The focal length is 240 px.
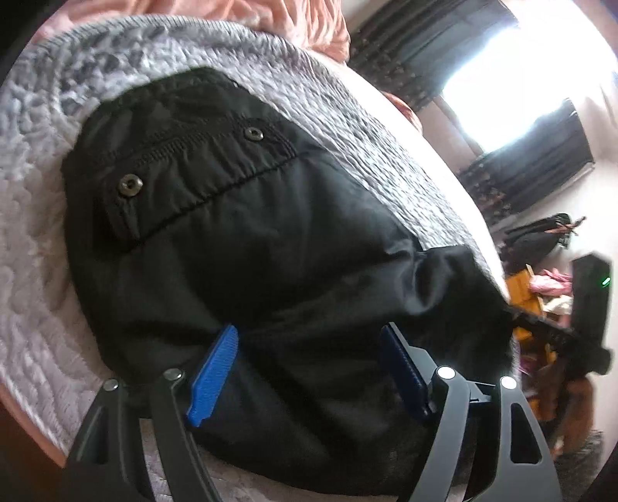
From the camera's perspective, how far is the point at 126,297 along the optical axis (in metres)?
0.101

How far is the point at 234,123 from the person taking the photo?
0.536 ft

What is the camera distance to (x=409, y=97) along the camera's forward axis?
2150mm

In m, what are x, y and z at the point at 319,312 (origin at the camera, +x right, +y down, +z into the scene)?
(0.007, 0.030, 0.143)

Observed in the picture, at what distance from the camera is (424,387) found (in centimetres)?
6.9

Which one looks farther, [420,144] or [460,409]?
[420,144]

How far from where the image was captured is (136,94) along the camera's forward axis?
0.407 ft

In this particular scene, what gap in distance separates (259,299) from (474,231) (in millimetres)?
970

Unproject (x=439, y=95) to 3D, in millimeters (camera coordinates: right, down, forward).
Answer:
(1593, -2010, 2000)

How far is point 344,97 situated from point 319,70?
102mm

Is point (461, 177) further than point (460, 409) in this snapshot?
Yes

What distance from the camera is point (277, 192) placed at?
6.33 inches

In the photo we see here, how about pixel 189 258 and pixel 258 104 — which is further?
pixel 258 104

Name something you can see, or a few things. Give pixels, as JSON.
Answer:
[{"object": "grey quilted bed cover", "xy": [35, 201]}]

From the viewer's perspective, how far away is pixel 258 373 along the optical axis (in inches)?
5.10

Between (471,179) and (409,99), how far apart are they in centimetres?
130.9

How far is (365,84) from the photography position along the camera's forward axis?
87.9cm

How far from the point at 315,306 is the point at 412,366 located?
0.075m
